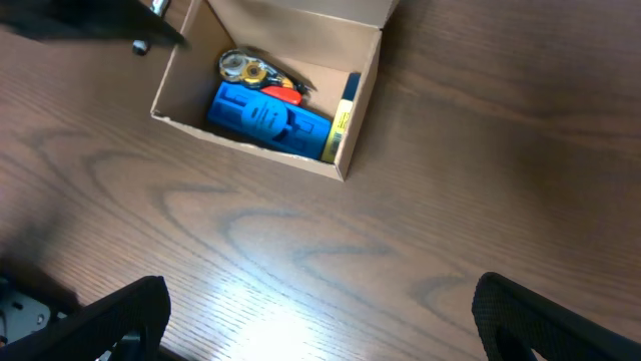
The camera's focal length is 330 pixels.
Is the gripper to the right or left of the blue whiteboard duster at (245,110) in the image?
right
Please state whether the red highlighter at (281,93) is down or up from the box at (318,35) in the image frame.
down
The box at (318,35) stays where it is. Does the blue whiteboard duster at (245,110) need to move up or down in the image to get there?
up
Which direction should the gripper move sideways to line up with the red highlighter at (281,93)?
left
